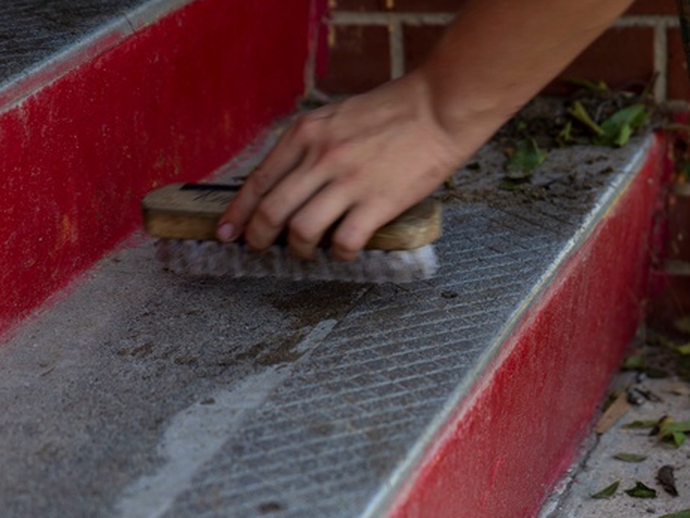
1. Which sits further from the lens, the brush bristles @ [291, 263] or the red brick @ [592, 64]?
the red brick
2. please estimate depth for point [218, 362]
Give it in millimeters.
1316mm
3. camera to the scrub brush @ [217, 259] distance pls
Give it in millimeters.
1384mm
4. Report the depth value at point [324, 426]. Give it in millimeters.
1248mm
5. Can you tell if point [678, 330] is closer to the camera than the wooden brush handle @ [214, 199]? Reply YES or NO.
NO
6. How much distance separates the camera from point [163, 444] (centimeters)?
123cm
